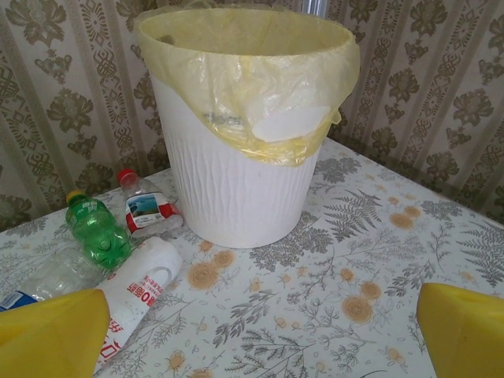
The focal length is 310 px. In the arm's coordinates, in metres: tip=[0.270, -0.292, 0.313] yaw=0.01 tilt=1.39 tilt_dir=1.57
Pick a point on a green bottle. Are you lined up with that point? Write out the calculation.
Green bottle: pixel (98, 236)
Where the gripper would land, going straight down: below the picture
Error right in the picture: about -0.210 m
Error up in the picture: about 0.247 m
Picture right, in the arm's axes = (cos(yaw), sin(yaw)) = (cos(0.01), sin(0.01)) = (1.000, 0.010)
Picture up, in the arm's axes = (-sin(yaw), cos(yaw)) = (-0.010, 1.000)
Move = error right * picture right + error up * picture up = -0.210 * (1.000, 0.010) + 0.247 * (-0.010, 1.000) = (-0.212, 0.245) m
Target = tip + move = (0.270, -0.292) + (-0.212, 0.245) = (0.058, -0.047) m
Distance to move = sqrt((-0.212)^2 + 0.245^2) = 0.324 m
Lined up (within 0.02 m)? 0.324 >= 0.02, so no
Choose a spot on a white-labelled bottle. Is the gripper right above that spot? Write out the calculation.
White-labelled bottle: pixel (140, 287)
Where the gripper would land, going straight down: below the picture
Error right in the picture: about -0.135 m
Error up in the picture: about 0.179 m
Picture right, in the arm's axes = (cos(yaw), sin(yaw)) = (cos(0.01), sin(0.01)) = (1.000, 0.010)
Picture up, in the arm's axes = (-sin(yaw), cos(yaw)) = (-0.010, 1.000)
Move = error right * picture right + error up * picture up = -0.135 * (1.000, 0.010) + 0.179 * (-0.010, 1.000) = (-0.137, 0.178) m
Target = tip + move = (0.270, -0.292) + (-0.137, 0.178) = (0.133, -0.114) m
Distance to move = sqrt((-0.137)^2 + 0.178^2) = 0.225 m
Lined up (within 0.02 m)? 0.225 >= 0.02, so no
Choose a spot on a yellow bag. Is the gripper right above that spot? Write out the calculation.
Yellow bag: pixel (260, 94)
Where the gripper would land, going straight down: below the picture
Error right in the picture: about 0.003 m
Error up in the picture: about 0.227 m
Picture right, in the arm's axes = (cos(yaw), sin(yaw)) = (cos(0.01), sin(0.01)) = (1.000, 0.010)
Picture up, in the arm's axes = (-sin(yaw), cos(yaw)) = (-0.010, 1.000)
Move = error right * picture right + error up * picture up = 0.003 * (1.000, 0.010) + 0.227 * (-0.010, 1.000) = (0.001, 0.227) m
Target = tip + move = (0.270, -0.292) + (0.001, 0.227) = (0.271, -0.065) m
Distance to move = sqrt(0.001^2 + 0.227^2) = 0.227 m
Lined up (within 0.02 m)? 0.227 >= 0.02, so no
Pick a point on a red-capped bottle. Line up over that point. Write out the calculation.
Red-capped bottle: pixel (148, 211)
Where the gripper would land, going straight down: below the picture
Error right in the picture: about -0.164 m
Error up in the picture: about 0.321 m
Picture right, in the arm's axes = (cos(yaw), sin(yaw)) = (cos(0.01), sin(0.01)) = (1.000, 0.010)
Picture up, in the arm's axes = (-sin(yaw), cos(yaw)) = (-0.010, 1.000)
Move = error right * picture right + error up * picture up = -0.164 * (1.000, 0.010) + 0.321 * (-0.010, 1.000) = (-0.167, 0.319) m
Target = tip + move = (0.270, -0.292) + (-0.167, 0.319) = (0.103, 0.027) m
Distance to move = sqrt((-0.167)^2 + 0.319^2) = 0.360 m
Lined up to begin with (within 0.02 m)? 0.360 >= 0.02, so no
